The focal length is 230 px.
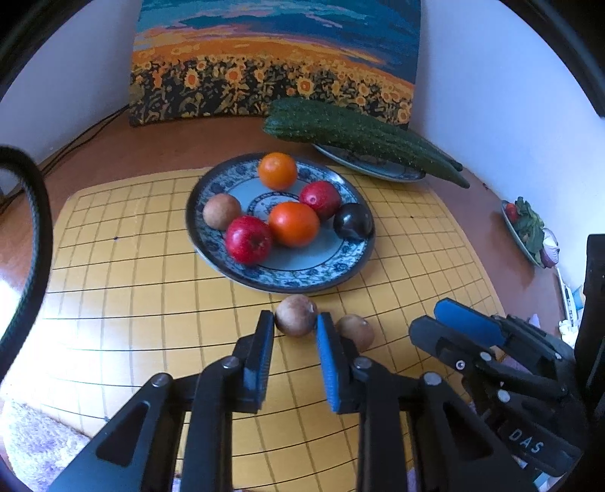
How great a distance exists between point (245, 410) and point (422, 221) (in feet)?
0.804

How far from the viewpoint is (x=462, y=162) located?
15.91 inches

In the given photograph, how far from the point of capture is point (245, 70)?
0.826 ft

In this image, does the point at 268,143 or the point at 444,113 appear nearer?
the point at 268,143

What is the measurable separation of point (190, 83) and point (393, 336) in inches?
15.45

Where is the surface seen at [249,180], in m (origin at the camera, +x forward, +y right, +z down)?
(0.201, -0.039, -0.071)

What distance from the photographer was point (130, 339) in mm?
112

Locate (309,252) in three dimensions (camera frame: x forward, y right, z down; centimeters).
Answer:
(16.8, 1.2, -0.4)

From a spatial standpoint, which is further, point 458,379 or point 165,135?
point 165,135

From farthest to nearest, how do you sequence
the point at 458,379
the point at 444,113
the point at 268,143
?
the point at 444,113, the point at 268,143, the point at 458,379

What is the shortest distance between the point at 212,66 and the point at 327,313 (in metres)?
0.355

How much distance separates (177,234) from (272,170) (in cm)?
9.0

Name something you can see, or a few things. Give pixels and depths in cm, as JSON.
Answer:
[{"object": "brown fruit", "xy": [293, 314], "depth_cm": 11.5}]

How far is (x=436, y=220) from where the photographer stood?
23.5 cm

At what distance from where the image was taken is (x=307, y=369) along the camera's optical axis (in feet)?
0.412

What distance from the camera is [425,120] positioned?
403 millimetres

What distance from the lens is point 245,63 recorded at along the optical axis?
245 millimetres

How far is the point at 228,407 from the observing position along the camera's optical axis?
6.2cm
